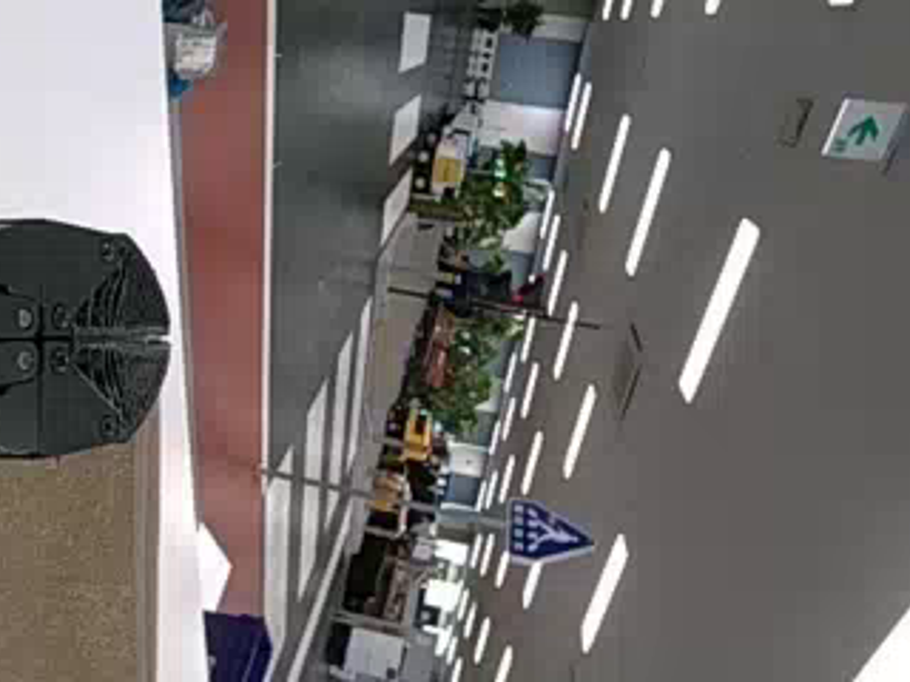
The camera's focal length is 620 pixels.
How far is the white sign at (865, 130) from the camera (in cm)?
237.5
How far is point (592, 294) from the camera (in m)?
8.111
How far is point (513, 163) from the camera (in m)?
10.284
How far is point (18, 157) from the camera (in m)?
0.362
